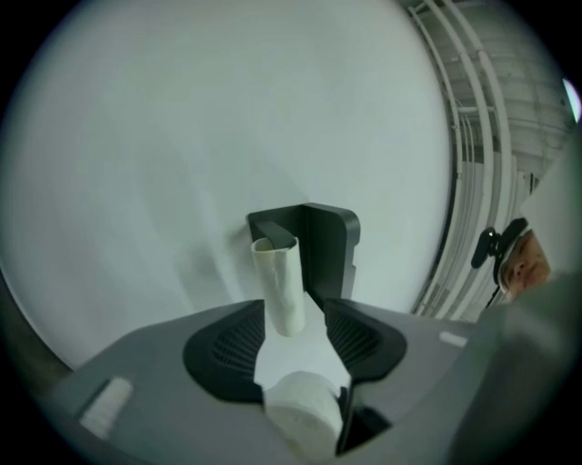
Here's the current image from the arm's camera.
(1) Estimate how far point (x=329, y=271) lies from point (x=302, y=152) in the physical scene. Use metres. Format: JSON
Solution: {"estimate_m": 0.160}
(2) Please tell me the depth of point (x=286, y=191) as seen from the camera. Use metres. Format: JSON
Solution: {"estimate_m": 0.177}
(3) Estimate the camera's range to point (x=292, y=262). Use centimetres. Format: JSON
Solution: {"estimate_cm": 10.9}
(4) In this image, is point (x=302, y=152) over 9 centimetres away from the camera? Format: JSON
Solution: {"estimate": true}
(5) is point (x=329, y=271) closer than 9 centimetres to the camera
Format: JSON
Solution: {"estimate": false}
